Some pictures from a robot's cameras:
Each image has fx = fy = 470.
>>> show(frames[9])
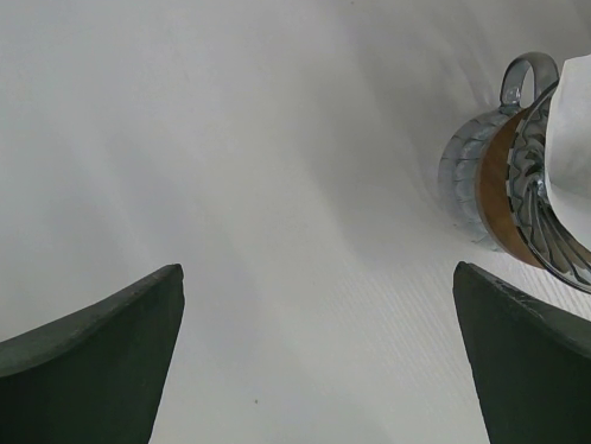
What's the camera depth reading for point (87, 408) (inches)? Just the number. 3.6
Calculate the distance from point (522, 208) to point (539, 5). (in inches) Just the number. 9.6
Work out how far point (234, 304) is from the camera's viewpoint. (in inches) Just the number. 15.0
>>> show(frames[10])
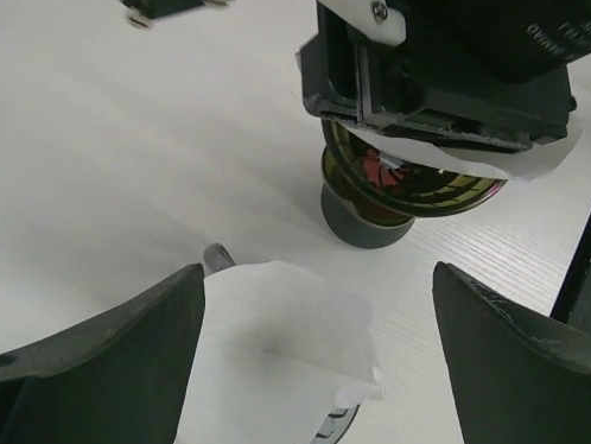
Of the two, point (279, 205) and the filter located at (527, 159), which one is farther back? point (279, 205)
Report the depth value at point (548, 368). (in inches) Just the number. 2.8
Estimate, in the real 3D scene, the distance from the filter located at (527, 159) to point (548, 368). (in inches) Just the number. 5.3
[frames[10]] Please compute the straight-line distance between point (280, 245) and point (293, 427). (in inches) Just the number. 8.5
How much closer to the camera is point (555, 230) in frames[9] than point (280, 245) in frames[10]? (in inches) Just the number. 9.2
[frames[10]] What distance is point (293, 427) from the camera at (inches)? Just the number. 9.0
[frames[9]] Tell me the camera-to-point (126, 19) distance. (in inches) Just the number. 15.3
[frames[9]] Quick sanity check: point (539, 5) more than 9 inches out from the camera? Yes
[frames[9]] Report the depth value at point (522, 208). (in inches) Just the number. 8.1
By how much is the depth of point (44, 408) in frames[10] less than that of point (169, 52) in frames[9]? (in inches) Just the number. 12.5
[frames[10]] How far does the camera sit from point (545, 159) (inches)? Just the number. 7.3
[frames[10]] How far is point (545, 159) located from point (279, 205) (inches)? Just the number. 10.9
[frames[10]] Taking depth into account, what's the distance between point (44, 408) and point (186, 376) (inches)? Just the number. 2.7
